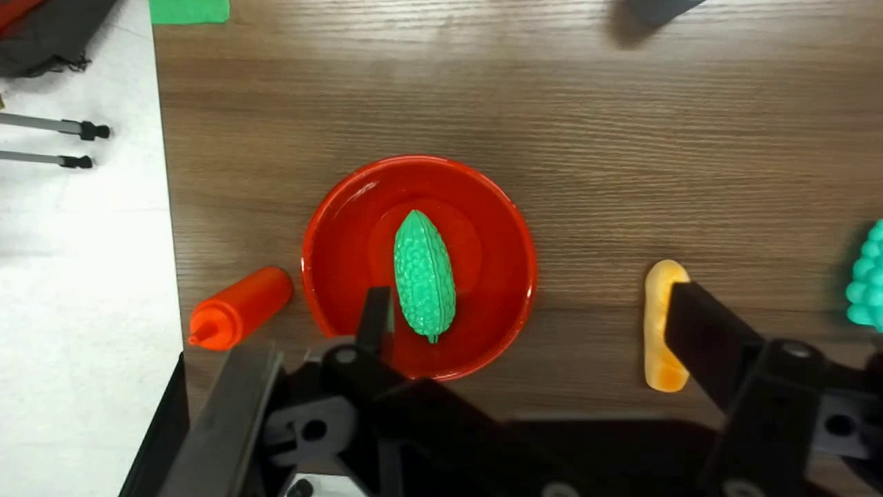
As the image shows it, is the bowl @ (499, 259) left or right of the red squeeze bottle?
right

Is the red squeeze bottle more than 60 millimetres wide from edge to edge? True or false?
false

